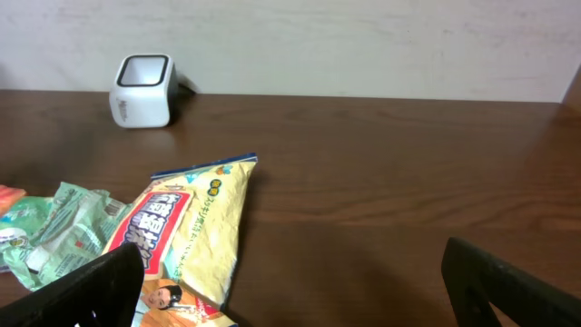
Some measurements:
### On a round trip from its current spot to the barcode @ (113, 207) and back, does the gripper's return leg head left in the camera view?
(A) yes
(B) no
(B) no

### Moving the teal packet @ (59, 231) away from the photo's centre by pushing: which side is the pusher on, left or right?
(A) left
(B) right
(B) right

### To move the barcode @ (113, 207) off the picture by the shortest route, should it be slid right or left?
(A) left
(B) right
(A) left

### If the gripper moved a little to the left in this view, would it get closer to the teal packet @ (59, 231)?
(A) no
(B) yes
(B) yes

